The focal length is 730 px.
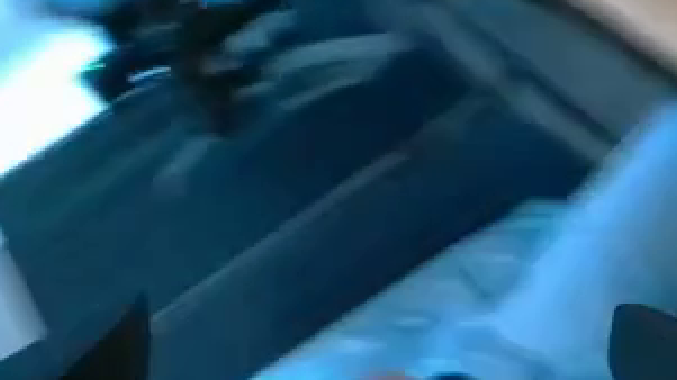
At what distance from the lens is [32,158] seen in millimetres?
1769

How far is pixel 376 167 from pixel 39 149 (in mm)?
898

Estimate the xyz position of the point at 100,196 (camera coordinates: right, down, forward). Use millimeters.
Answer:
(-545, 16, 1657)

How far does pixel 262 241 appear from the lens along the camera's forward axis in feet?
4.862

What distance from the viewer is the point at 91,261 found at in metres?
1.589

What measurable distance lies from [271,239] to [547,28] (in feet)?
3.566

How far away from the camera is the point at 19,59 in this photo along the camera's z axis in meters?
1.968

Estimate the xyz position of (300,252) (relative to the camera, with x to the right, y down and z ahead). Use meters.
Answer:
(-0.076, 0.125, 1.439)

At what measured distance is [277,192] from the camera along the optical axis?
4.992 feet

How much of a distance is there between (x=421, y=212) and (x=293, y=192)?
0.277m

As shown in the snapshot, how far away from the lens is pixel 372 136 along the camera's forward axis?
1.515m

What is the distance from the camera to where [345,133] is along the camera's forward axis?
1.535 m

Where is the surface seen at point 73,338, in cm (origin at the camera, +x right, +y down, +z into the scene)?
(-3.1, 1.8, 8.5)

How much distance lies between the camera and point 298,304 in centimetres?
140.0

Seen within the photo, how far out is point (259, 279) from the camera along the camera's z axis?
1.443 meters
